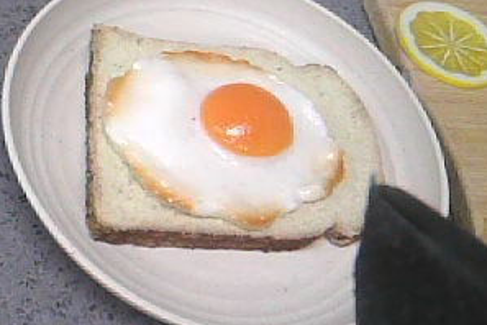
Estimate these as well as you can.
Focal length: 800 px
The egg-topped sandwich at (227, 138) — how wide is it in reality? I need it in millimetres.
Looks like 134 millimetres.
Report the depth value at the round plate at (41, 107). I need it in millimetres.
The round plate at (41, 107) sits about 356 millimetres away.
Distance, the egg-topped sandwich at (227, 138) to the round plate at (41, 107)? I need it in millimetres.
It comes to 83 millimetres.
